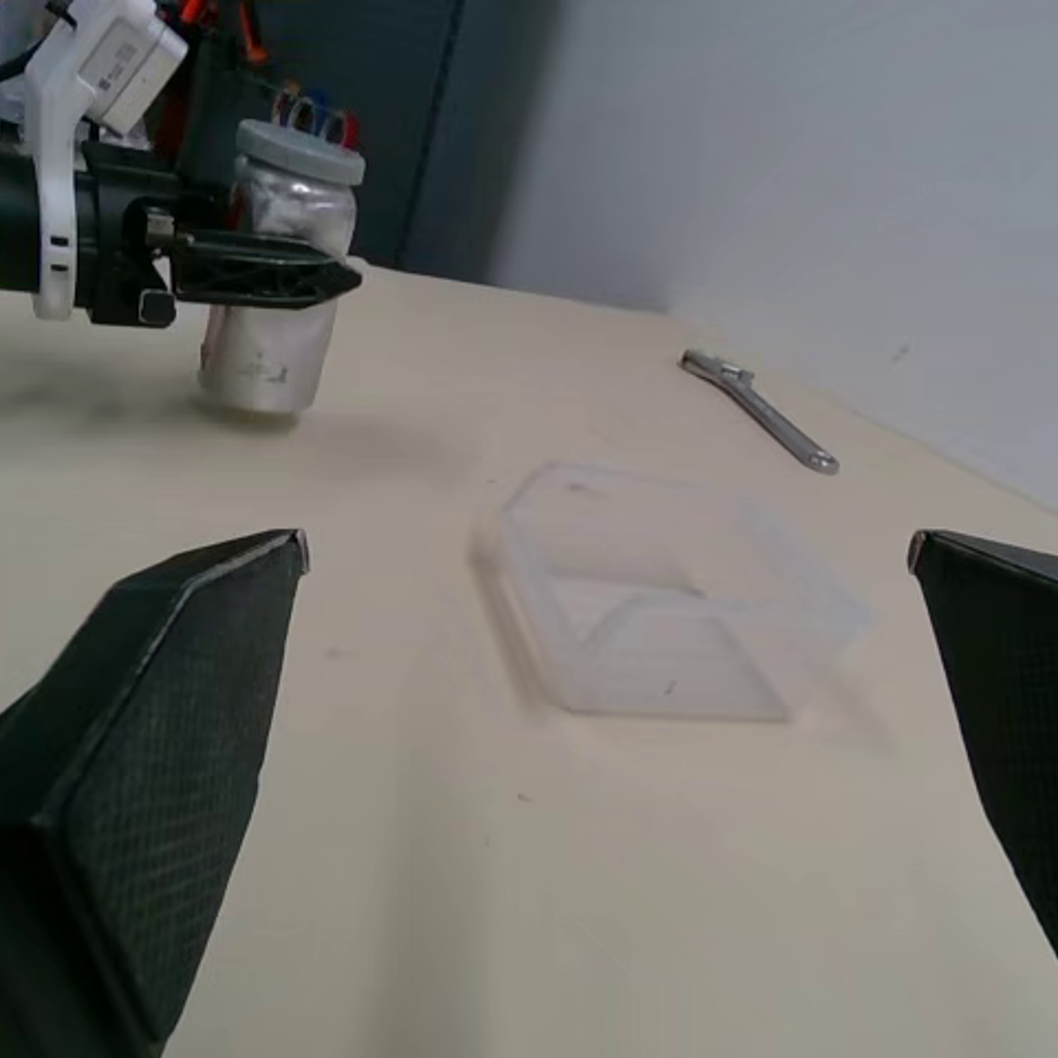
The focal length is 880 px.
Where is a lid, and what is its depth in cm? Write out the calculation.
Position in the image: (289, 148)
Edges: (239, 133), (362, 174)
Apparent span = sqrt((362 - 239)**2 + (174 - 133)**2) = 130 px
Real span ~ 4.7 cm
Depth = focal length * real span / apparent span = 880 * 4.7 / 130 = 31.8 cm
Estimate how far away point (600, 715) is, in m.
0.282
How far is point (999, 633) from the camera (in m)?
0.083
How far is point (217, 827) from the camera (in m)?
0.075
